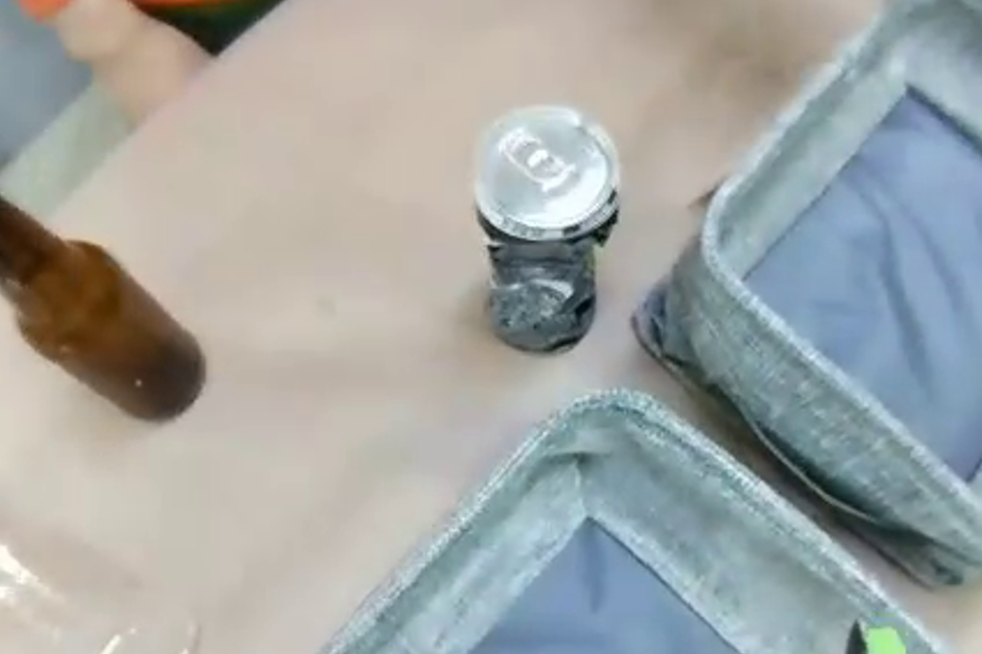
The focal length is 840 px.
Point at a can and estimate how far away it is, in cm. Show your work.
Position in the image: (546, 188)
Edge pixels: (484, 229), (611, 229)
Apparent size = 611 − 484 = 127 px
Real size ≈ 4.9 cm
Depth = focal length × real size ÷ apparent size = 840 × 4.9 ÷ 127 = 32.4 cm
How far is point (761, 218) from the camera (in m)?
0.40
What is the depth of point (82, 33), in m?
0.48
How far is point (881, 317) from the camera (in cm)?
40.4
